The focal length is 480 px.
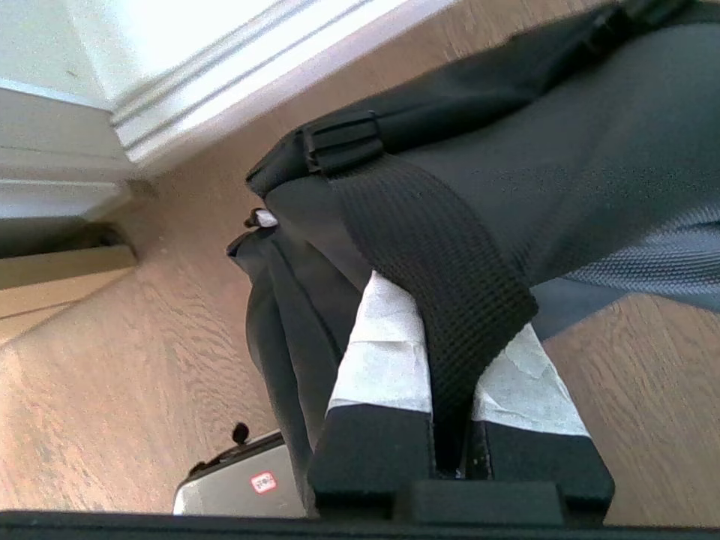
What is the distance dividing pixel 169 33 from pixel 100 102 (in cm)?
15.4

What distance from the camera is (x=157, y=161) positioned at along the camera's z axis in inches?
30.19

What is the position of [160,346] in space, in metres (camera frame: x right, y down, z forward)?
(-0.355, 0.136, 0.884)

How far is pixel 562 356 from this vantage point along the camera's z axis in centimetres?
74.1

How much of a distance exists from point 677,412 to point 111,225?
974mm

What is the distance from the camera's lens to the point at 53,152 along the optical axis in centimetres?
67.1

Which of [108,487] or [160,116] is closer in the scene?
[160,116]

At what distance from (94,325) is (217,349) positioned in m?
0.258

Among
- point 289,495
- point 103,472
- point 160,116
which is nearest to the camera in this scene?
point 289,495

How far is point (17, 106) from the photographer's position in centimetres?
63.7

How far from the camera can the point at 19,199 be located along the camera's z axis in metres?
0.629

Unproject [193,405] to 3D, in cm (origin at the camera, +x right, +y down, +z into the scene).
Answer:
(-29.6, 24.1, 87.8)

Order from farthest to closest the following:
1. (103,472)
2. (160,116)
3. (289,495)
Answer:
1. (103,472)
2. (160,116)
3. (289,495)

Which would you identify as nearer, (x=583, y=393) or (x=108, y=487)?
(x=583, y=393)

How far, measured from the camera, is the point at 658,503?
2.378 ft

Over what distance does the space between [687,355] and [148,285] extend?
0.888 m

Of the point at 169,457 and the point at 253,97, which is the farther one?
the point at 169,457

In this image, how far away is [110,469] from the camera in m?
0.952

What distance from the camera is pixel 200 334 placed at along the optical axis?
33.73 inches

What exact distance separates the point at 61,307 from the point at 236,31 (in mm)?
595

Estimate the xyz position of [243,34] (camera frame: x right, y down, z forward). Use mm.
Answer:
(-163, -331, 687)

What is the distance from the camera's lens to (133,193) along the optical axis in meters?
0.778

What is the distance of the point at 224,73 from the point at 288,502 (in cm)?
58.4
